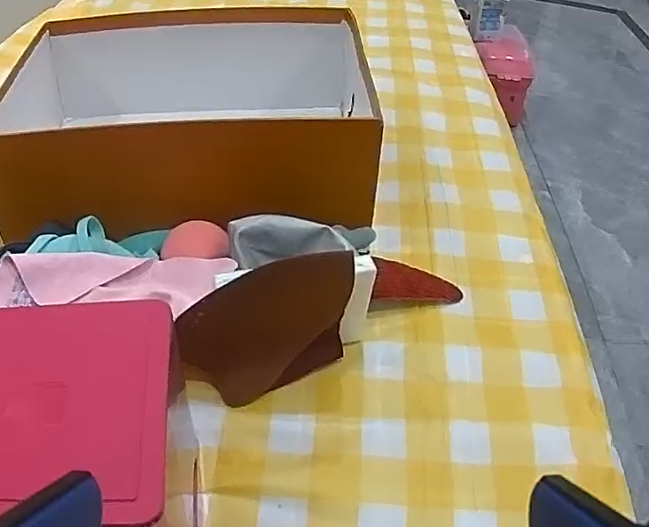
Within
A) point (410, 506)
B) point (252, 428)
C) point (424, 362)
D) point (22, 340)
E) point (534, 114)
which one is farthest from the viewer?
point (534, 114)

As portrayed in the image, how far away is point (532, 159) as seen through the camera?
136.2 centimetres

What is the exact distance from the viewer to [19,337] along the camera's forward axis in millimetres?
294

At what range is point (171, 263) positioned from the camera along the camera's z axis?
440 millimetres

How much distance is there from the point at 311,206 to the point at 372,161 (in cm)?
5.7

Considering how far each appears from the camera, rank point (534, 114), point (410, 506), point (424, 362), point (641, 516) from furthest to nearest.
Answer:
1. point (534, 114)
2. point (641, 516)
3. point (424, 362)
4. point (410, 506)

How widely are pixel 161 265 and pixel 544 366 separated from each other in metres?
0.273

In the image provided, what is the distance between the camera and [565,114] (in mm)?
1515

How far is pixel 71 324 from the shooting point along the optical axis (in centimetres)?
30.2

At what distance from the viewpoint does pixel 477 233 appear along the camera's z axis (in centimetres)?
54.2

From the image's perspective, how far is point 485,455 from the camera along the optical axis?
1.284 feet

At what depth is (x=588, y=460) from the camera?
1.279 ft

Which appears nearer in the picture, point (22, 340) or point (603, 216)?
point (22, 340)

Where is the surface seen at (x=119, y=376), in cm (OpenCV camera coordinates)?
(-9.1, 4.9, 28.2)

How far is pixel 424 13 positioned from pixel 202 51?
0.400 m

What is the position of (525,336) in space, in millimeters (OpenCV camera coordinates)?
(145, 51, 463)

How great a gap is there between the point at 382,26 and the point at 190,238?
516mm

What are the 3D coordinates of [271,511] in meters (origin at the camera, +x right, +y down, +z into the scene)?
(-0.030, 0.140, 0.359)

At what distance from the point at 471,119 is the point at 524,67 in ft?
2.517

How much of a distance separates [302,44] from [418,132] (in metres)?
0.142

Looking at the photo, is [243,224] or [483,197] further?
[483,197]

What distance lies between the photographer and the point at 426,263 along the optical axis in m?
0.513

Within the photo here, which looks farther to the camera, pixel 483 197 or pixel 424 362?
pixel 483 197
